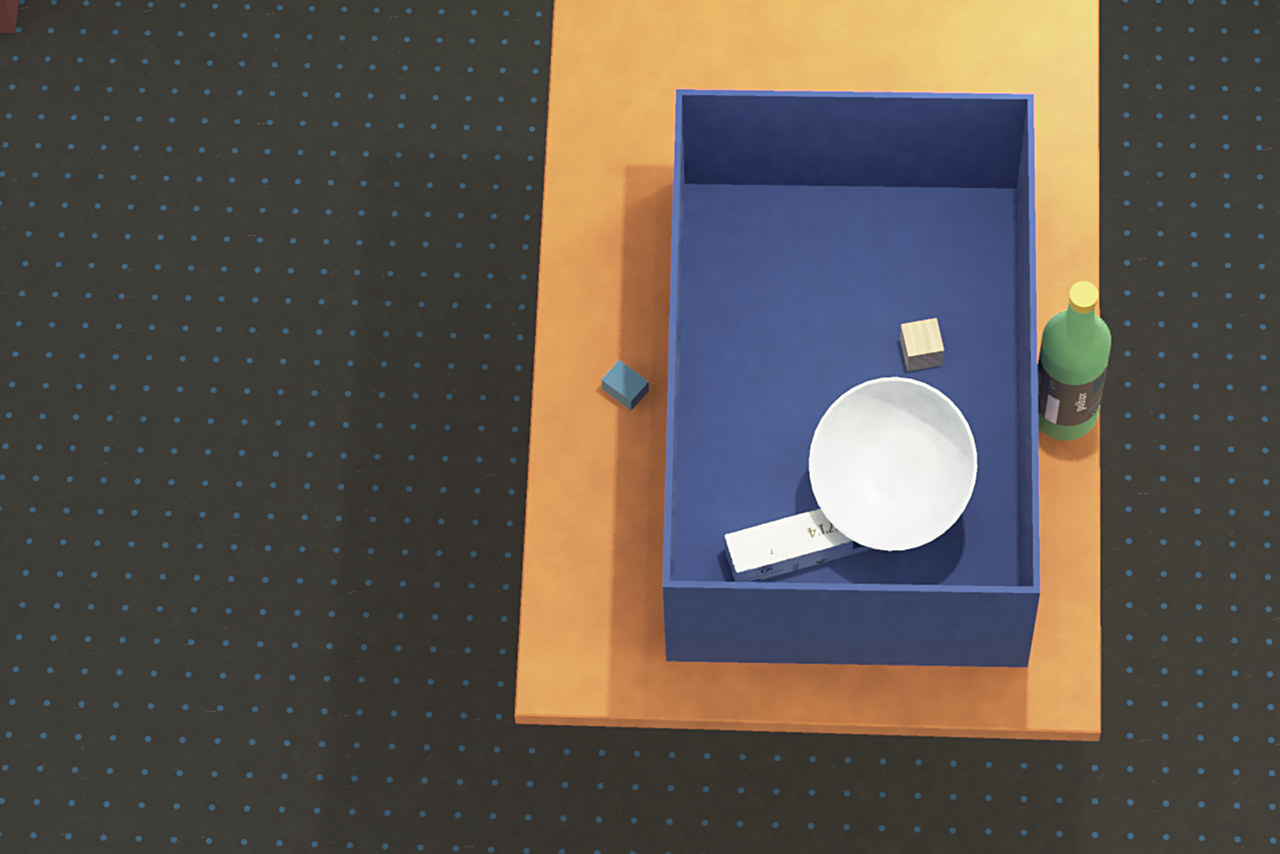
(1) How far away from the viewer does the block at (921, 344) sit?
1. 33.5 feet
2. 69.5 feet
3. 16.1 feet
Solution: 3
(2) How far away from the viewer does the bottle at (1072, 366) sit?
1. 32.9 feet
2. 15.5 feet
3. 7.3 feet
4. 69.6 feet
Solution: 2
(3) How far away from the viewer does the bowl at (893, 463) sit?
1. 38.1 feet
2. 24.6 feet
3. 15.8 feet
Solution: 3
